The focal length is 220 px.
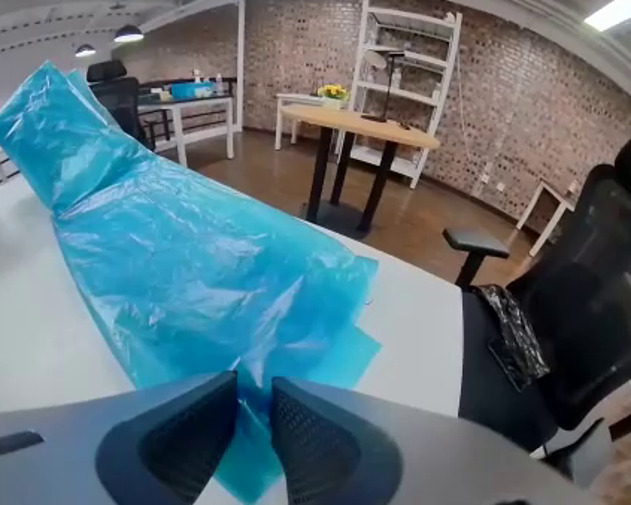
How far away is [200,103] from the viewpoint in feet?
5.795

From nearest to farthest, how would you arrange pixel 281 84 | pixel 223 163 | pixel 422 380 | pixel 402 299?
pixel 422 380
pixel 402 299
pixel 223 163
pixel 281 84

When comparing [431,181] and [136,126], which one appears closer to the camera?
[136,126]

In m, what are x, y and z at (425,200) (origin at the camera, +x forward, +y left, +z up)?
(2.552, -1.275, 0.582)

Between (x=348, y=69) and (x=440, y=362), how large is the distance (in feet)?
12.181

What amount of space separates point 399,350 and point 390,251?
5.124 ft

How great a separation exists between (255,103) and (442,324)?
14.537 feet

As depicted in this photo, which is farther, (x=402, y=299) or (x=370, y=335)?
(x=402, y=299)

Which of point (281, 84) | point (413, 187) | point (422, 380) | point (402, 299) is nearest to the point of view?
point (422, 380)

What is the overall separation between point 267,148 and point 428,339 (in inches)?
130.58

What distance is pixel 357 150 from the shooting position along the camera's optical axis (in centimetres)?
304.5

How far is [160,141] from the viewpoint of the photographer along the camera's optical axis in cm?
258.2

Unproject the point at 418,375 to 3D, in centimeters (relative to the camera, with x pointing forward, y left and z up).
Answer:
(12.8, -6.6, -7.3)

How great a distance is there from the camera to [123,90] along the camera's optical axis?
46.85 inches

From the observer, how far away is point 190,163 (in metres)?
2.290

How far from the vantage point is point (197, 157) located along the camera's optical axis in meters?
2.446

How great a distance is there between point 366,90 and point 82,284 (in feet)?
11.771

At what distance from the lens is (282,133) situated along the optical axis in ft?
11.837

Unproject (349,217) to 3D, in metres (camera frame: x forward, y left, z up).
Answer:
(1.836, -0.278, 0.279)

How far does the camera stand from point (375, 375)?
123 millimetres

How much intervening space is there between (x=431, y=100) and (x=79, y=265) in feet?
10.004

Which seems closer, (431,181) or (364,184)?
(364,184)

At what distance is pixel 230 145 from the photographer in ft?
8.059
